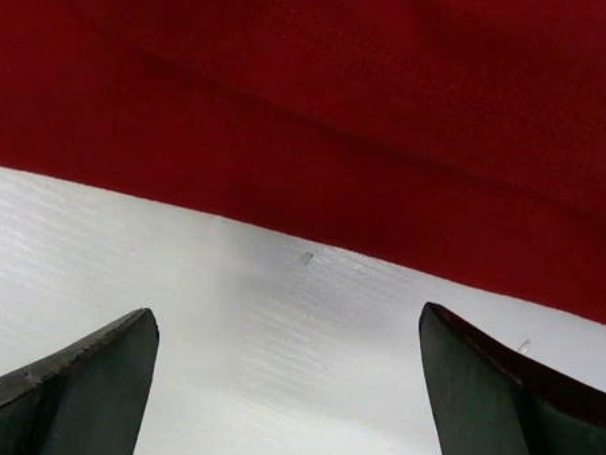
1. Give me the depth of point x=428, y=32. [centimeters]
It's about 14.9 centimeters away.
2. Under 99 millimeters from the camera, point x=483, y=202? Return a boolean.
False
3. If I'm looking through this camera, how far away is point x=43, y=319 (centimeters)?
Somewhere near 20.3 centimeters.
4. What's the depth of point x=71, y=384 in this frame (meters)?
Somewhere near 0.095 meters.
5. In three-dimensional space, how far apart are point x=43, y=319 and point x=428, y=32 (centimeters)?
About 17.1 centimeters.
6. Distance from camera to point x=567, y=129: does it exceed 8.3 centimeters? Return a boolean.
True
